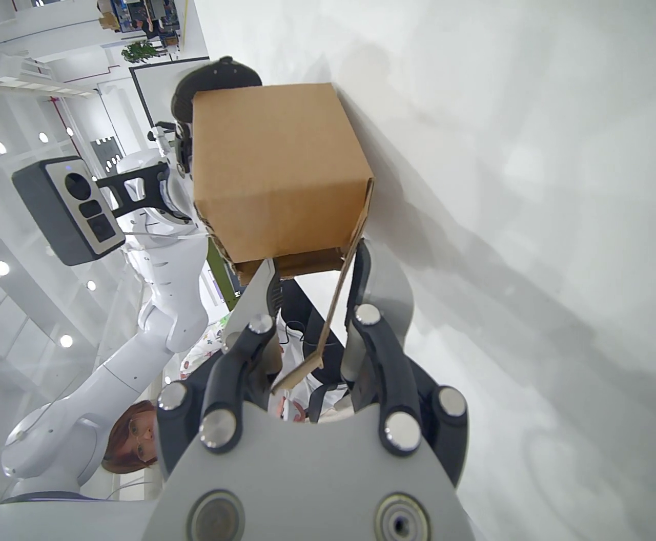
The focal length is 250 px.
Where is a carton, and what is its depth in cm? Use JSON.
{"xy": [272, 169], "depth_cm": 10.4}
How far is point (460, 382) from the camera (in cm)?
14.4
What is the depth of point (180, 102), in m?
0.132
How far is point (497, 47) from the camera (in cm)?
6.6
